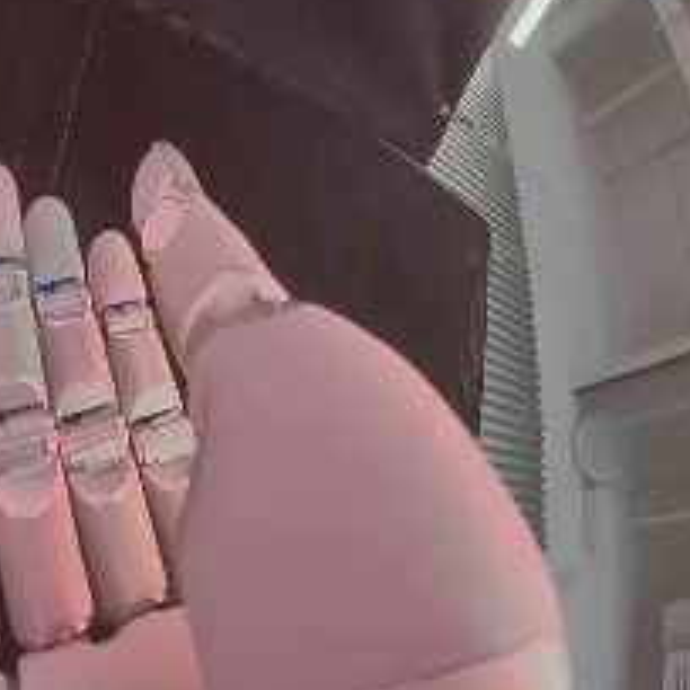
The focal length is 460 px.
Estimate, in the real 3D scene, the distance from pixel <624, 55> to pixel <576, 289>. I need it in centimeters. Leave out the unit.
131.7
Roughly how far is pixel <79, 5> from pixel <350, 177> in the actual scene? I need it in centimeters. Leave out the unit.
65.6
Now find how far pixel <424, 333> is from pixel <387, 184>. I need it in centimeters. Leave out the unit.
30.5
